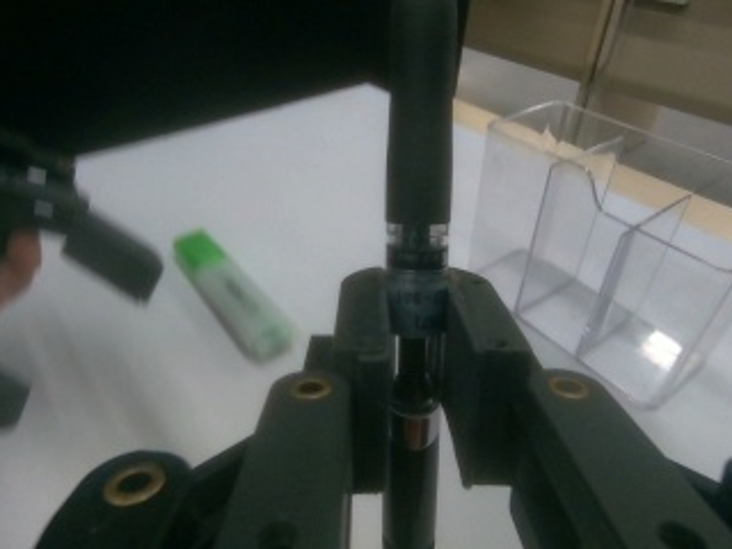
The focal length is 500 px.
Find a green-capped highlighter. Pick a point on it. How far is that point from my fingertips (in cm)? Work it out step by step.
Where the fingertips would meet: pixel (406, 303), depth ≈ 11.2 cm
Green-capped highlighter: pixel (255, 323), depth ≈ 26.3 cm
Forward = object depth - fingertip depth = 26.3 - 11.2 = 15.1 cm
Right of the fingertips ≈ -6.8 cm
Down from the fingertips ≈ 1.9 cm
Straight-line distance = sqrt(forward^2 + right^2 + down^2) = sqrt(15.1^2 + (-6.8)^2 + 1.9^2) = 16.7 cm
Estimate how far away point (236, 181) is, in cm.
41.0
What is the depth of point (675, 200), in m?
0.24
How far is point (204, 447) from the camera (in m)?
0.22
